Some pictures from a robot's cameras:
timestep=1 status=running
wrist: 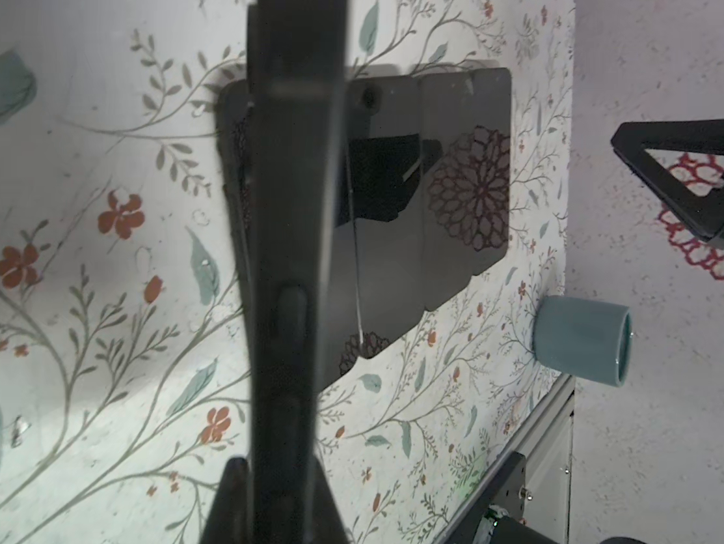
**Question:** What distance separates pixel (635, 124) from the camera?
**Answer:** approx. 323 mm

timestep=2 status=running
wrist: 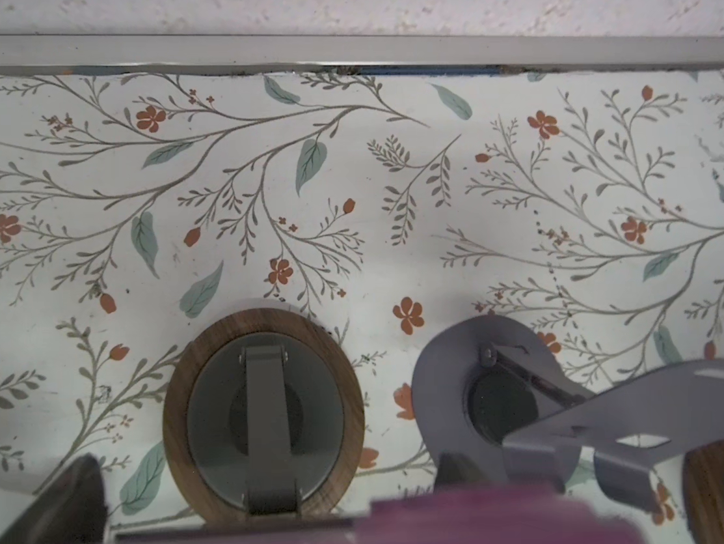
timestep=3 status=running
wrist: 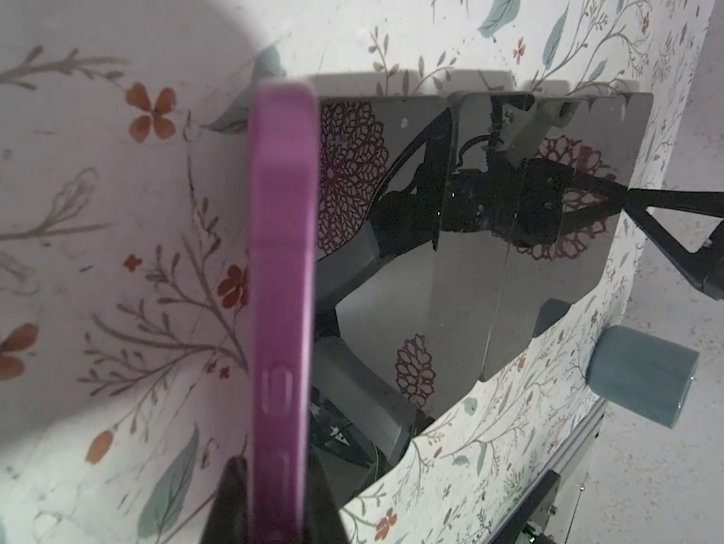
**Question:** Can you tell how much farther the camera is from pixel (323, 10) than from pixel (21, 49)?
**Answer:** approx. 50 mm

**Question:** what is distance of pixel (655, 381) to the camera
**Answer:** approx. 495 mm

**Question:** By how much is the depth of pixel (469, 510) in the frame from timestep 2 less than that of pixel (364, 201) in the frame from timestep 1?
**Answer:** 165 mm

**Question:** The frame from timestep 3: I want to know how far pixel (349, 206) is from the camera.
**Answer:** approx. 132 mm

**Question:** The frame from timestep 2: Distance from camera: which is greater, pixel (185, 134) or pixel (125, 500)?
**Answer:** pixel (185, 134)

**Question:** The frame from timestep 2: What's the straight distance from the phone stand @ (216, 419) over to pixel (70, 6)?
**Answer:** approx. 241 mm

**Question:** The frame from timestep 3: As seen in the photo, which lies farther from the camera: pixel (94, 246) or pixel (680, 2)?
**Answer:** pixel (680, 2)

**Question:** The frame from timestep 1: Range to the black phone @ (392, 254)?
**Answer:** approx. 269 mm

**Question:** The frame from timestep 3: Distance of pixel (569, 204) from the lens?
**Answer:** approx. 293 mm

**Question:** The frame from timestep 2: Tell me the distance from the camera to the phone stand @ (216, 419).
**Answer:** approx. 193 mm

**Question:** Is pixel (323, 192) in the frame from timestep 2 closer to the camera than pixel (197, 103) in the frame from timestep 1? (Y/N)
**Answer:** N

